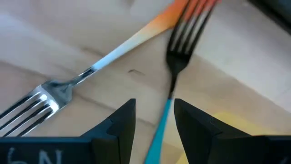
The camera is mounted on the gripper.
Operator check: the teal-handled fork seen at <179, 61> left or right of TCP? right
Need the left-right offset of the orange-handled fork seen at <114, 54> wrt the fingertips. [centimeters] 3.5 left
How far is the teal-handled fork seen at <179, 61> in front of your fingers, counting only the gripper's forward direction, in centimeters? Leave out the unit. 2.6
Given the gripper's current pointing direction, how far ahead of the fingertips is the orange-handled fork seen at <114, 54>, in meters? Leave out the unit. 0.021
